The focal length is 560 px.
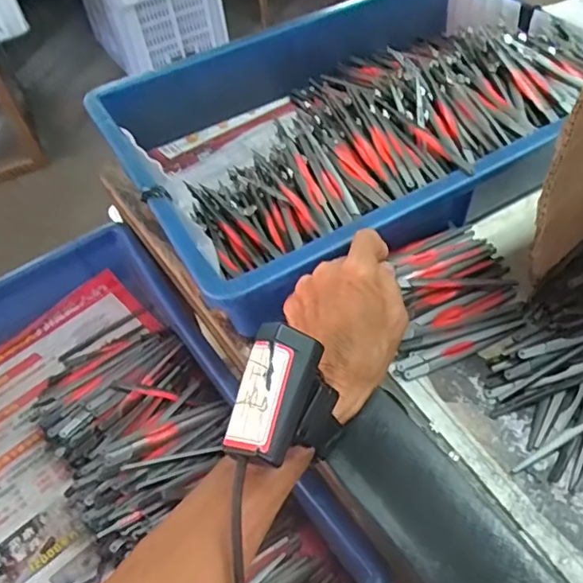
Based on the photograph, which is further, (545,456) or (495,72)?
(495,72)

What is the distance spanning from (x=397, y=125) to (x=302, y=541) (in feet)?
1.07

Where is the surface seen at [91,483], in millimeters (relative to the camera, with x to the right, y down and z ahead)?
(-149, 143, 427)

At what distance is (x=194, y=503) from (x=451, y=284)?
0.769ft

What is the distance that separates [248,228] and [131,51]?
141.9cm

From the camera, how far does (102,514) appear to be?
16.16 inches

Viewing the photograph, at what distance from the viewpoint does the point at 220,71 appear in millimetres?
533

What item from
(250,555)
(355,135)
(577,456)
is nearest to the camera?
(250,555)

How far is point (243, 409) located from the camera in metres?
0.28

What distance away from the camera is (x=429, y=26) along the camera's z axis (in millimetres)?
642

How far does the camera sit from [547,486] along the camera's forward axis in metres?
0.34

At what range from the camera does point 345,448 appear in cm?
34.9

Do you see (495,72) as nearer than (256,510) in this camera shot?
No

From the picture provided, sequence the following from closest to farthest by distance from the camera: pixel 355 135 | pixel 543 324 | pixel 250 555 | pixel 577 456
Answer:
pixel 250 555 → pixel 577 456 → pixel 543 324 → pixel 355 135

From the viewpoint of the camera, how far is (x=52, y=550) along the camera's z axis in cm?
44.9

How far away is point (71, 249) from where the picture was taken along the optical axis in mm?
547

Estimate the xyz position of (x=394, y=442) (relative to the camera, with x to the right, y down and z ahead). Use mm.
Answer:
(65, 94, 350)

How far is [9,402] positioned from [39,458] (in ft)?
0.23

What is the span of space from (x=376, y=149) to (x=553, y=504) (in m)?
0.27

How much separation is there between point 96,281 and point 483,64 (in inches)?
16.37

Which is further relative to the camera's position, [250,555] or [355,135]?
[355,135]

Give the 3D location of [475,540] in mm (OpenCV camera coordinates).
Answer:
(102, 139, 309)

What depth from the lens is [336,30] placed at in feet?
1.91
